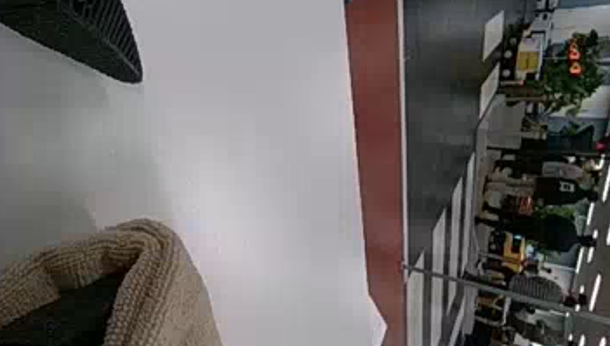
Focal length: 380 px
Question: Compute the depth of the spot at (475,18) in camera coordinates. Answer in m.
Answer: around 4.612 m

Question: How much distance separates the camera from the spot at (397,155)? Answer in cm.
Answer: around 291.7 cm

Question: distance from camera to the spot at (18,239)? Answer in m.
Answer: around 0.150 m

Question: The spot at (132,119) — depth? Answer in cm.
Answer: around 18.7 cm

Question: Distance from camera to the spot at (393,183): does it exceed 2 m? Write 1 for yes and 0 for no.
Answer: 1

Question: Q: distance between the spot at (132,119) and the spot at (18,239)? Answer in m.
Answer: around 0.073 m

